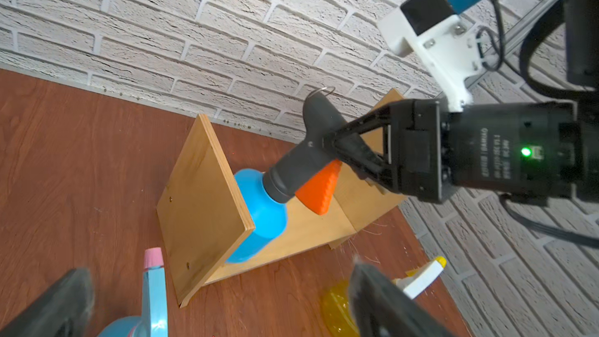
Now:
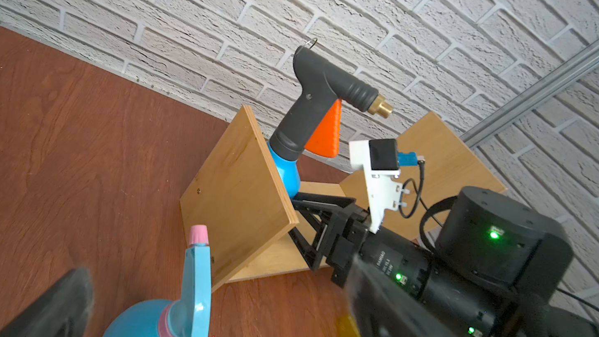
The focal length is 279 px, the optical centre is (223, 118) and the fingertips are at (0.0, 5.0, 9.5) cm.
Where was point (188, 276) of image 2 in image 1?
[145, 299]
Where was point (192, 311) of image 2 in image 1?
[149, 332]
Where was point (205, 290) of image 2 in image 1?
[161, 311]
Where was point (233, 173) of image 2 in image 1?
[196, 181]
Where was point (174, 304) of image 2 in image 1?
[138, 326]
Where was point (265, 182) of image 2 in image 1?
[222, 190]
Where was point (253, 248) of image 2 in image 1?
[219, 254]
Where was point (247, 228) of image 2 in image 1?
[212, 235]
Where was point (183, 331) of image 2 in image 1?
out of view
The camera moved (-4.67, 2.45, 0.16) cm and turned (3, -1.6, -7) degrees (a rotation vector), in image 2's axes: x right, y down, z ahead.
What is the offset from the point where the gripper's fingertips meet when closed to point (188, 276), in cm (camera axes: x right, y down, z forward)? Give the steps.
In image 1: (145, 299)
Lens distortion: small
Corrected for the turn = (145, 299) rotated by (-3, 1.6, 7) degrees = (128, 308)
Shift in x = 128 - 188 = -60 px
Pixels from centre = 128 - 223 = -95 px
Depth = (focal length · move right - pixels from centre · move ahead) / shift = (279 · (-4.67) - (-95) · 0.16) / (-60) = (-1302.93 - (-15.2)) / (-60) = -1287.73 / (-60) = 21.5 cm
Right of the camera ≈ -2.6 cm
Down from the camera ≈ 11.4 cm
From the fingertips = (right, down, depth) - fingertips = (-2.6, 11.4, 21.5) - (0.0, 5.0, 9.5) = (-2.6, 6.4, 12.0) cm
Would the fingertips close on that exact spot? no
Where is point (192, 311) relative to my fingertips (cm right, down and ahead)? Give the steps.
In image 1: (149, 332)
Lens distortion: small
Corrected for the turn = (149, 332) rotated by (-3, 1.6, 7) degrees = (127, 343)
Shift in x = 127 - 192 = -65 px
Pixels from centre = 127 - 223 = -96 px
Depth = (focal length · move right - pixels from centre · move ahead) / shift = (279 · (-4.67) - (-96) · 0.16) / (-65) = (-1302.93 - (-15.36)) / (-65) = -1287.57 / (-65) = 19.8 cm
Right of the camera ≈ -2.2 cm
Down from the camera ≈ 12.8 cm
From the fingertips = (right, down, depth) - fingertips = (-2.2, 12.8, 19.8) - (0.0, 5.0, 9.5) = (-2.2, 7.8, 10.3) cm
Would the fingertips close on that exact spot? no
